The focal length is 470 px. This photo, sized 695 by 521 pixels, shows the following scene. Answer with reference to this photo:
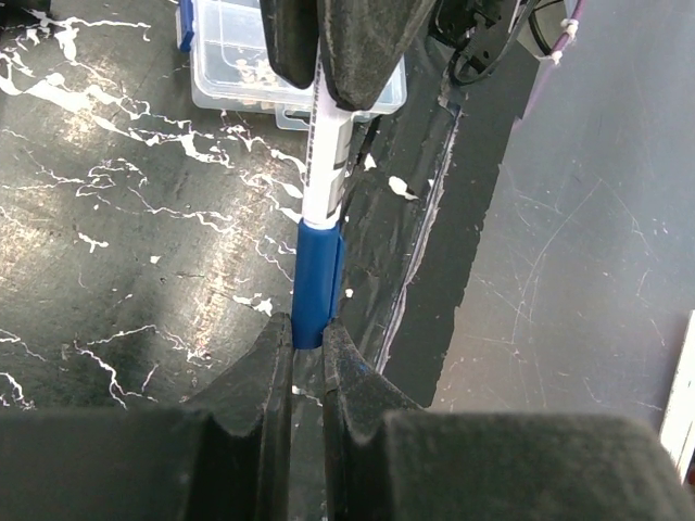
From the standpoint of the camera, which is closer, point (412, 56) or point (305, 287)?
point (305, 287)

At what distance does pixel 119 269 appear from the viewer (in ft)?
0.847

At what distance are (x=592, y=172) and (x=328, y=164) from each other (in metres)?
0.436

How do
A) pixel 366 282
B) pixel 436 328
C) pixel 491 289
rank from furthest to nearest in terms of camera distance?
1. pixel 491 289
2. pixel 436 328
3. pixel 366 282

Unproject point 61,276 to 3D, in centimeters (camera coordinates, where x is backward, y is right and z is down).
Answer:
(-24.3, -15.5, 0.9)

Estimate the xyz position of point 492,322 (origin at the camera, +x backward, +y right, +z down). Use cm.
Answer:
(-39.4, 11.8, 5.1)

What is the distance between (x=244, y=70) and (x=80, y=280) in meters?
0.148

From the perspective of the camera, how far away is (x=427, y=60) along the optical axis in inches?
14.85

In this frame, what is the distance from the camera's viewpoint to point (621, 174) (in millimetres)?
492

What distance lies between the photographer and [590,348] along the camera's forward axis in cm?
45.3

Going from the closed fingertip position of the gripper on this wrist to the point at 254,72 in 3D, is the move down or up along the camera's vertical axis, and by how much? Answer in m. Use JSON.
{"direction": "up", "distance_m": 0.125}

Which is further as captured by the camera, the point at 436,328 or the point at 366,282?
the point at 436,328

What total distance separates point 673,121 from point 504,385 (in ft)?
1.243

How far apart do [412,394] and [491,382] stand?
0.080 meters

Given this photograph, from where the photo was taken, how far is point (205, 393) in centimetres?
8.3

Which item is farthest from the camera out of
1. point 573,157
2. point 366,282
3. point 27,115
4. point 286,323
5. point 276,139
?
point 573,157

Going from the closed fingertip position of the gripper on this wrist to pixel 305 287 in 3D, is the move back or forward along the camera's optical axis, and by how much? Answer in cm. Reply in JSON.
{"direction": "back", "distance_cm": 2.0}

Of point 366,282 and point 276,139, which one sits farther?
point 366,282

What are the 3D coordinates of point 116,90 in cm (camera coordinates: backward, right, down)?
(-26.3, -13.4, -9.9)

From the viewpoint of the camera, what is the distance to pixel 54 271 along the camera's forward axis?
24.2 cm

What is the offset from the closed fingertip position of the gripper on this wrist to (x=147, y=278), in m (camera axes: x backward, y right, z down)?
(-0.116, -0.103, -0.009)

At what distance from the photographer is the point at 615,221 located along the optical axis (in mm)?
482

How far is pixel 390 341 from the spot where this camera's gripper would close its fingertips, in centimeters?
20.4

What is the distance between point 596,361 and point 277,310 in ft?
1.069

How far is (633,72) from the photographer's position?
1.682ft

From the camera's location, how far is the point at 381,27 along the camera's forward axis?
0.293 feet

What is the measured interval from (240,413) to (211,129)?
9.91 inches
